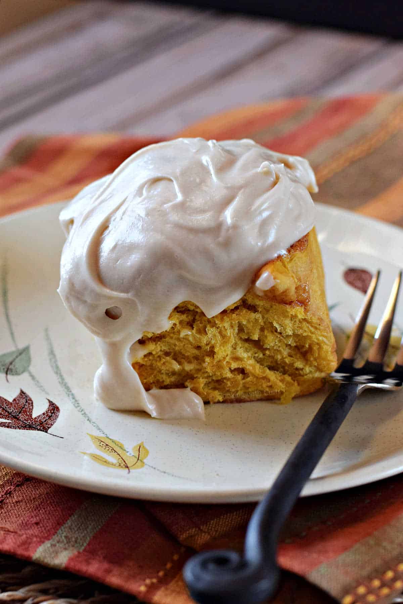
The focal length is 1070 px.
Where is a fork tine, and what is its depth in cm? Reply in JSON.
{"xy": [361, 320], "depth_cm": 34.1}
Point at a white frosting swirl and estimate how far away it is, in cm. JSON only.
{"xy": [174, 247], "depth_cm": 29.7}
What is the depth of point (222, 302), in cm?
30.4
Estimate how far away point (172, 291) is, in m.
0.301
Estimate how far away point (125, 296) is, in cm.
30.0
